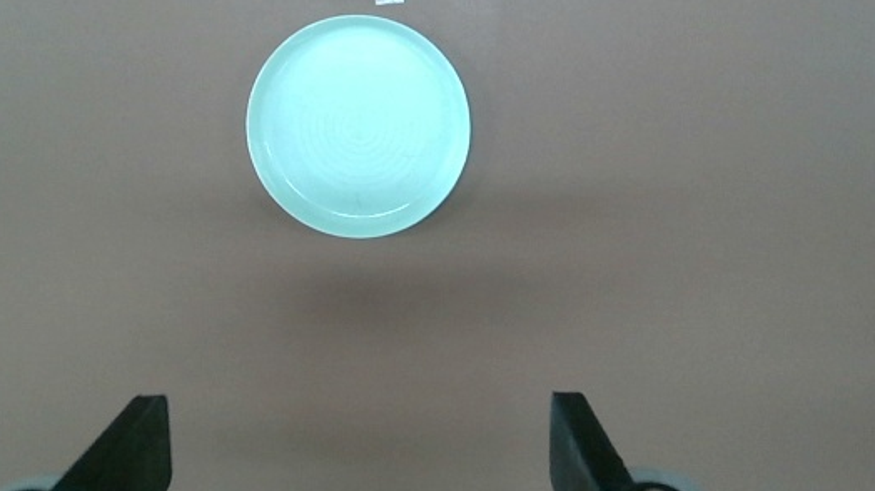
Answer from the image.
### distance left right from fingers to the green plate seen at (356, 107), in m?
left: 0.028

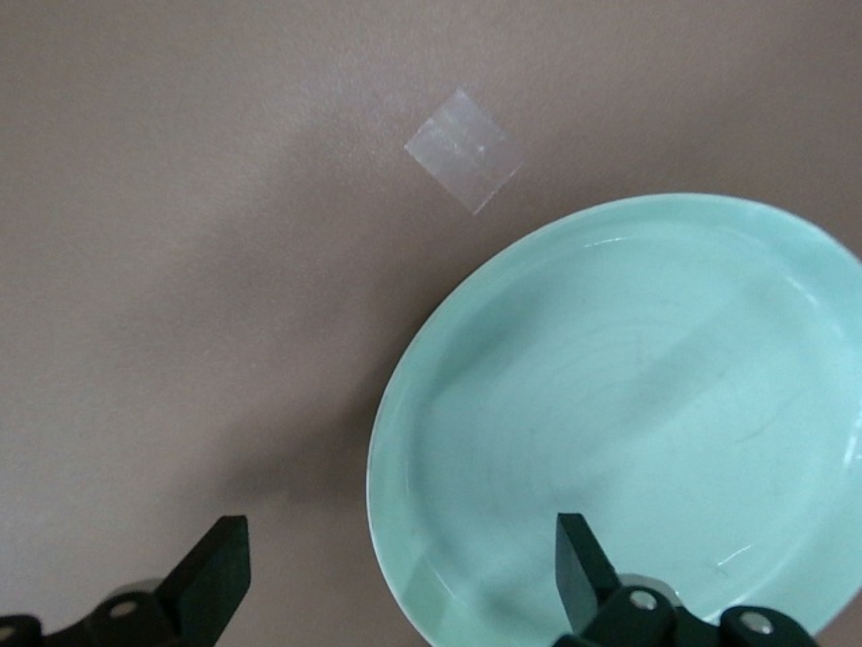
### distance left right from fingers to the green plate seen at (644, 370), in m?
right: 0.079

